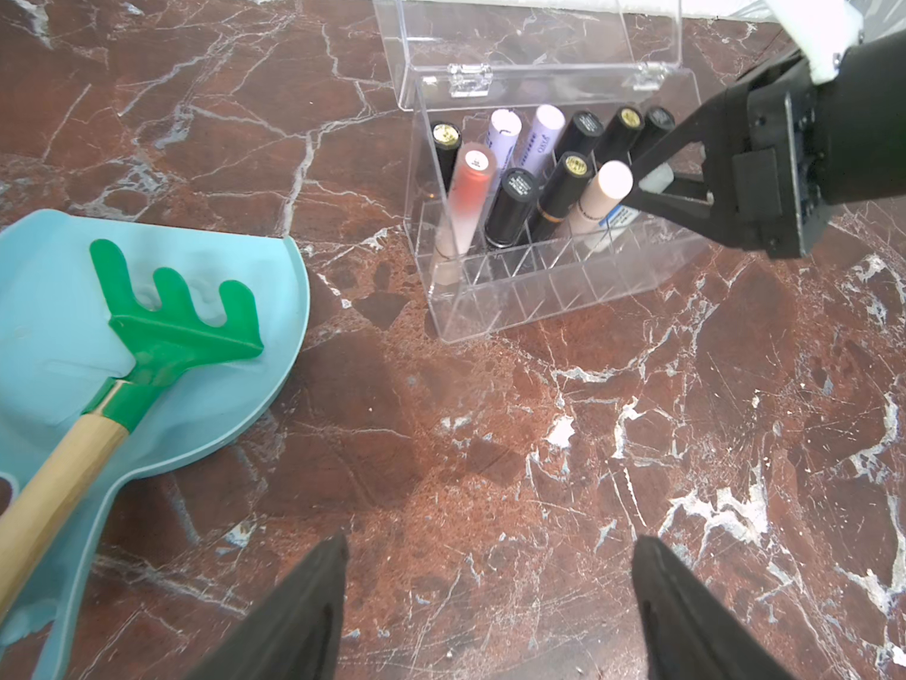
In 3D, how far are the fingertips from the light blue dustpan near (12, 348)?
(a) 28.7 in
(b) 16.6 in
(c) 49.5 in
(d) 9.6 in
(d) 9.6 in
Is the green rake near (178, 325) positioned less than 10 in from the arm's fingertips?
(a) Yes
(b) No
(a) Yes
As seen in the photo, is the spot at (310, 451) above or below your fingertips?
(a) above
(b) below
(a) above
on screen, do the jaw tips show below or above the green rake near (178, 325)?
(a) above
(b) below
(b) below
